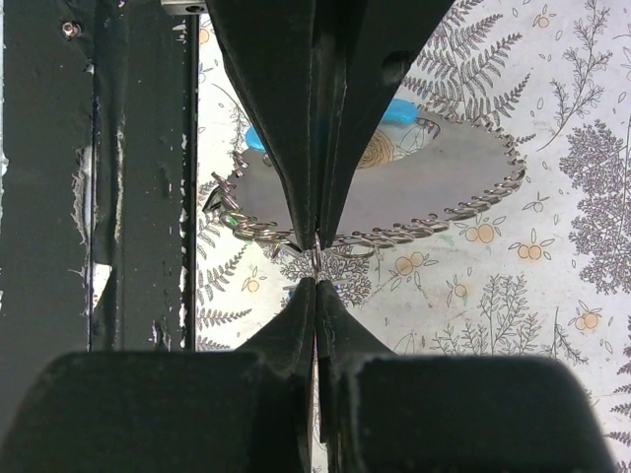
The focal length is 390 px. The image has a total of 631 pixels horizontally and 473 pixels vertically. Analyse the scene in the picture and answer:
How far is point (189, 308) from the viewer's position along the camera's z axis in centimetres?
25.4

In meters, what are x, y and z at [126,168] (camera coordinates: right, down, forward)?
(-0.128, -0.048, 0.255)

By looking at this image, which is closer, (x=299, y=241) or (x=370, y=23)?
(x=370, y=23)

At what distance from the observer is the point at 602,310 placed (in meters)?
0.261

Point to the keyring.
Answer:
[404,235]

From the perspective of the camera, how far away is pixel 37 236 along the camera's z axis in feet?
0.812

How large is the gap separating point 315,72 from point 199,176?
0.593ft

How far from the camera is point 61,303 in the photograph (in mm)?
247

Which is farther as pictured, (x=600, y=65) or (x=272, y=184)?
(x=600, y=65)

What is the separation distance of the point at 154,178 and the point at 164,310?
88mm

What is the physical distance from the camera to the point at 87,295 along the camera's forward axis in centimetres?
24.8

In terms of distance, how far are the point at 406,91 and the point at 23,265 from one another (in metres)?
0.278

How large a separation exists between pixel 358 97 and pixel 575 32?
266 millimetres

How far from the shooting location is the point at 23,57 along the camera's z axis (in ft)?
0.826

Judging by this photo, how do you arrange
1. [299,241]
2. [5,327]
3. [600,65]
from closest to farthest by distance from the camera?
1. [299,241]
2. [5,327]
3. [600,65]

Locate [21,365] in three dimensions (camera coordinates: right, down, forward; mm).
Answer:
(-191, 80, 244)

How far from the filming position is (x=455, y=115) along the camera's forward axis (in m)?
0.263

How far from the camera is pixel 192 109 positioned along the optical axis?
10.15 inches
